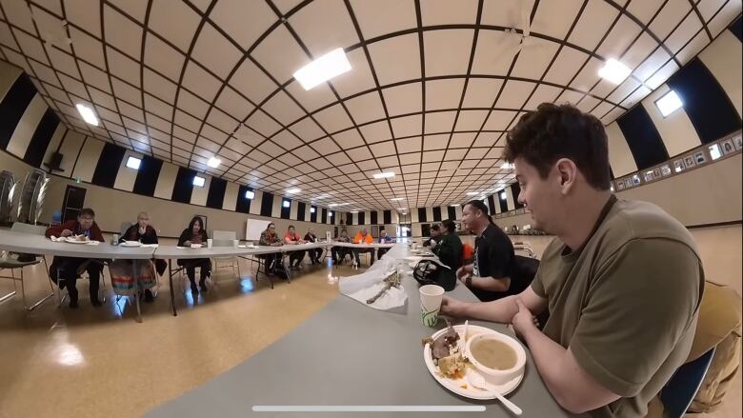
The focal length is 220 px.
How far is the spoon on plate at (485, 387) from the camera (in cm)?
57.7
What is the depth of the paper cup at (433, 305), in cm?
87.2
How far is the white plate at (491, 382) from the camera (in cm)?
56.8
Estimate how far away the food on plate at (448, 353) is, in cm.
68.0
